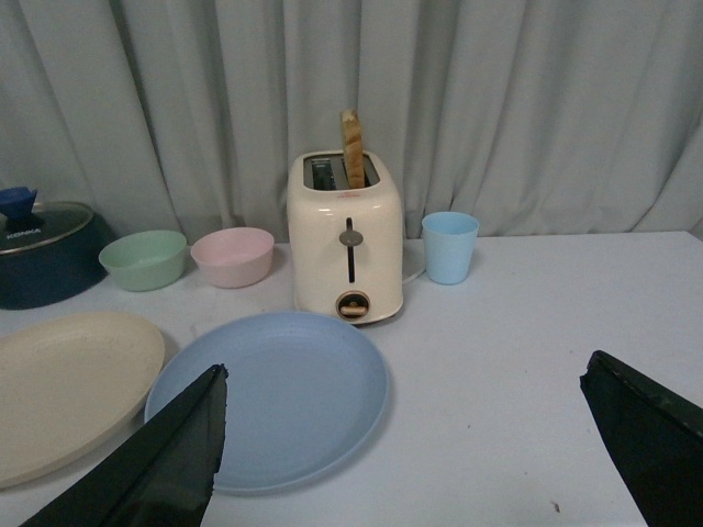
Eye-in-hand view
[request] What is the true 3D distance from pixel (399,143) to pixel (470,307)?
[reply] I get 25 cm.
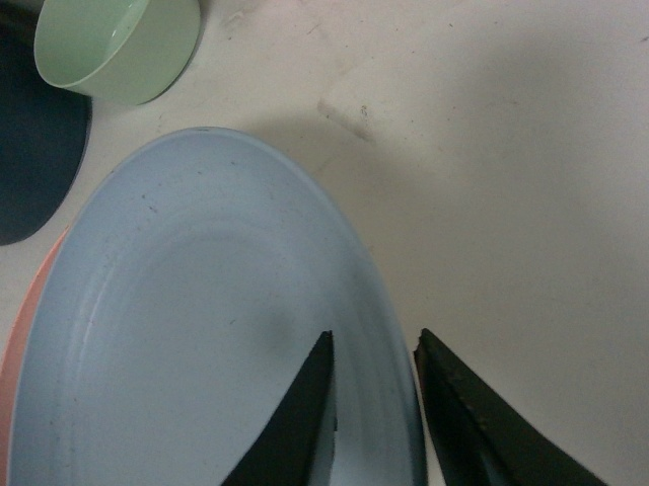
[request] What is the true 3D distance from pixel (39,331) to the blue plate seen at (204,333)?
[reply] I get 9 cm.
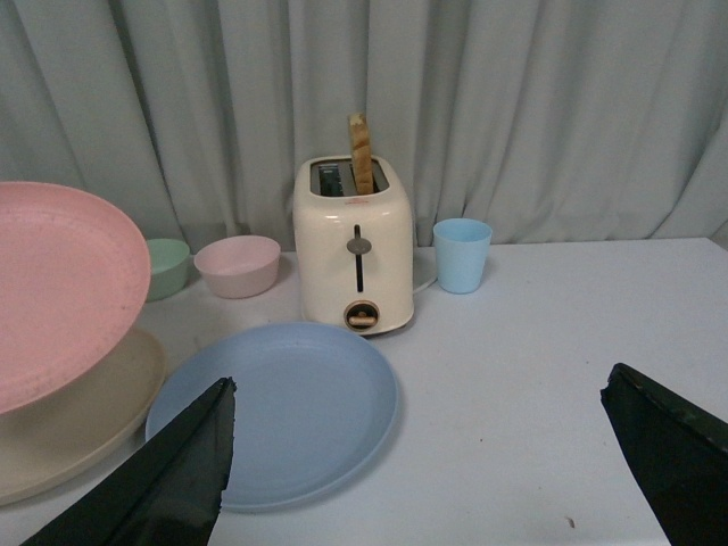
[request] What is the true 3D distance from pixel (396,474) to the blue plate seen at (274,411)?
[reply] I get 13 cm.
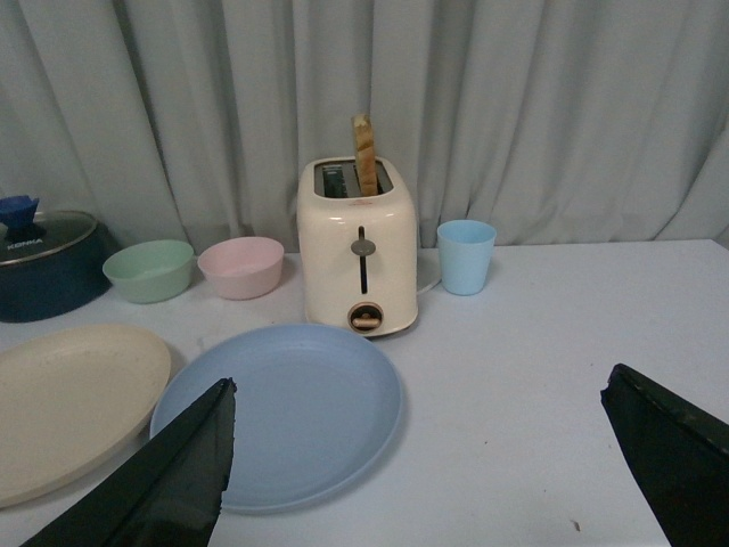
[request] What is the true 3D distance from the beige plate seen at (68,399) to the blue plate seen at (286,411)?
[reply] I get 23 cm.
